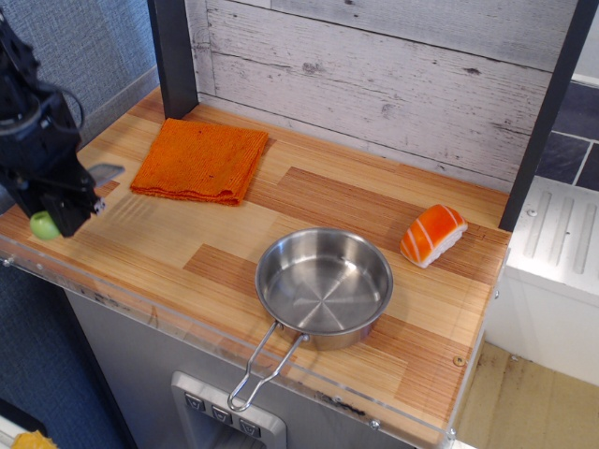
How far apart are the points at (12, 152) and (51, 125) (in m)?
0.030
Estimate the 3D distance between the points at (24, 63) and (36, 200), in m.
0.122
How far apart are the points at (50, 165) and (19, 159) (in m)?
0.021
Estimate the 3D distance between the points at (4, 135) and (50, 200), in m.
0.061
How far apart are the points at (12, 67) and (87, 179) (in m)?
0.085
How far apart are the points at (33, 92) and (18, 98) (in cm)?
1.2
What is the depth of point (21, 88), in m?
0.349
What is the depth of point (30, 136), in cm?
36.5
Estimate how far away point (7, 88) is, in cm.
33.3
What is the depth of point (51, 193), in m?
0.396
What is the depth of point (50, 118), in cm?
37.5
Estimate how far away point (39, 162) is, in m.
0.381
